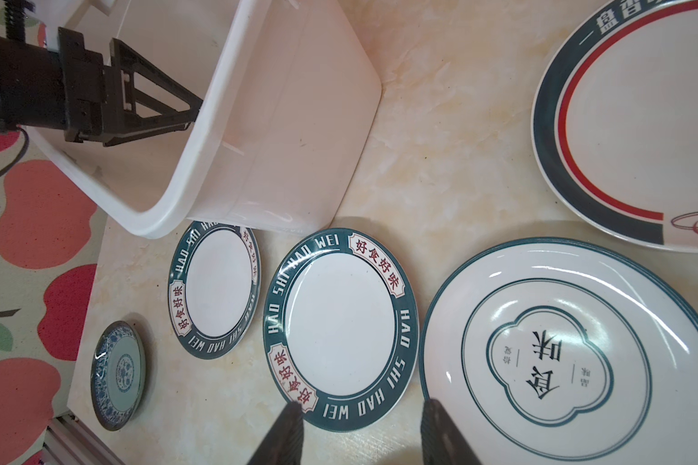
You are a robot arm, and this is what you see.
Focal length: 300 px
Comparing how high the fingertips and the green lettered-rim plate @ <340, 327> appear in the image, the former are lower.
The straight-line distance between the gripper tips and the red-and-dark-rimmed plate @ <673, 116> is 11.1 in.
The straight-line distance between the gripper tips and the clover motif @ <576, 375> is 7.8 in.
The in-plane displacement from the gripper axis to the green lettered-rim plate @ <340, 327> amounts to 0.7 in left and 5.0 in down.
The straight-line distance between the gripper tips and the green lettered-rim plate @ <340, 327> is 8.8 in.
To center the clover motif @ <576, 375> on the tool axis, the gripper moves 6.1 in right and 3.4 in down.
